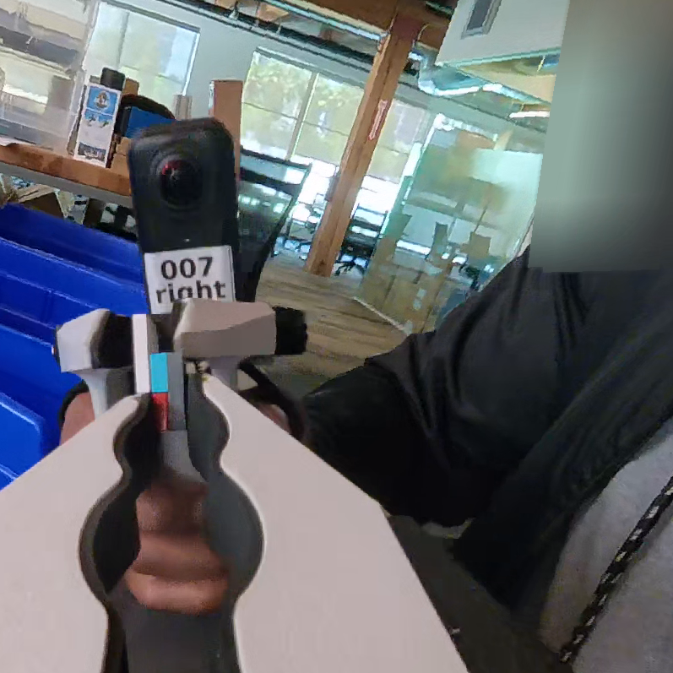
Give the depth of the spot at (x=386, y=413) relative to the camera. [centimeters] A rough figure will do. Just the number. 49
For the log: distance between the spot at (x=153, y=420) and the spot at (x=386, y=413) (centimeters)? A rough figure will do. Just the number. 37
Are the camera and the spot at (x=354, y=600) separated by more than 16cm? nope
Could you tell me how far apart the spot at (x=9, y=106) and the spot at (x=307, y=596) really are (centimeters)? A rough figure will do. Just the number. 165
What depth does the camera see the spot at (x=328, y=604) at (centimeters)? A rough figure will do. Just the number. 8
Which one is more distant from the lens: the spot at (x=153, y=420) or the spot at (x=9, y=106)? spot at (x=9, y=106)
